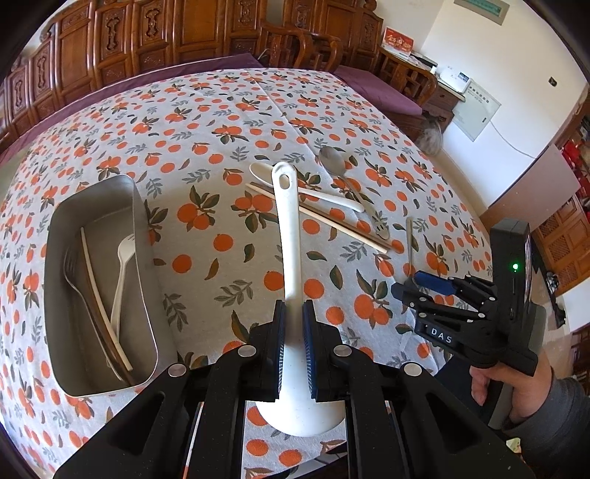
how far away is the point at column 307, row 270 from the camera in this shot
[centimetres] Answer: 23.5 cm
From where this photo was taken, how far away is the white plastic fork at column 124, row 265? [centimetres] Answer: 17.5 cm
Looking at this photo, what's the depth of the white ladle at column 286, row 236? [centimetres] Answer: 11.1 cm
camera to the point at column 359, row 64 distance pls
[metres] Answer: 1.086 m
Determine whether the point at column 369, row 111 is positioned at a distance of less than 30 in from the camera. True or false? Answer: true
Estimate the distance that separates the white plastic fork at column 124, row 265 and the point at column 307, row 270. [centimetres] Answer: 18.9 cm
